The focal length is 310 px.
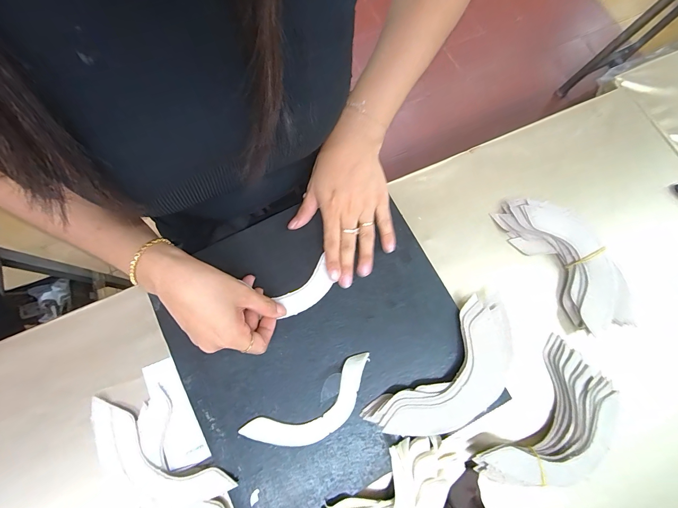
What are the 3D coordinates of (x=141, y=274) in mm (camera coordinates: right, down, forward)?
(-178, 19, 280)

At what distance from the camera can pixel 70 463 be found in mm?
329

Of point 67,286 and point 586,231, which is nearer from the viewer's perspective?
point 586,231

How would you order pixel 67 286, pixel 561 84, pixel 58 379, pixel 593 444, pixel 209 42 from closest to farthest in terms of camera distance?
pixel 209 42 → pixel 593 444 → pixel 58 379 → pixel 67 286 → pixel 561 84

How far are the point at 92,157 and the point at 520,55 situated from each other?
175.1 centimetres

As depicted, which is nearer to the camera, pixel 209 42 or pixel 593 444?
pixel 209 42

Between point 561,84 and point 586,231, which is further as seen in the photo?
point 561,84

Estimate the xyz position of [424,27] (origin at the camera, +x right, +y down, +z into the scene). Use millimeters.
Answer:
(82, -219, 300)

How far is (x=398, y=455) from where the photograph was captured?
0.298 meters

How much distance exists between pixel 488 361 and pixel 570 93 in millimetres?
1495

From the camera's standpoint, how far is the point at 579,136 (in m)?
0.435

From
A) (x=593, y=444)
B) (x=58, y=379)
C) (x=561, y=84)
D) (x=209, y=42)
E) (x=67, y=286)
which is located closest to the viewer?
(x=209, y=42)

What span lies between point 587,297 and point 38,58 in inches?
19.59

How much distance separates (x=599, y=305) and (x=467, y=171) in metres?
0.224

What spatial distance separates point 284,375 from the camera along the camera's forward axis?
1.094ft

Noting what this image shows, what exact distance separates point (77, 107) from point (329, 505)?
371 millimetres

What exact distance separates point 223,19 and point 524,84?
1.561 meters

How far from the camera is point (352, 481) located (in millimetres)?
308

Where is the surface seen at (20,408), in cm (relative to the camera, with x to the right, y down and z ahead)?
(-35.6, 17.2, 34.6)

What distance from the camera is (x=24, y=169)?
177 mm

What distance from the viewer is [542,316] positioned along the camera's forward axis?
14.81 inches

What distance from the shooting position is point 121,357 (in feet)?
1.170

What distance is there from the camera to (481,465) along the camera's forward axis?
0.314 metres
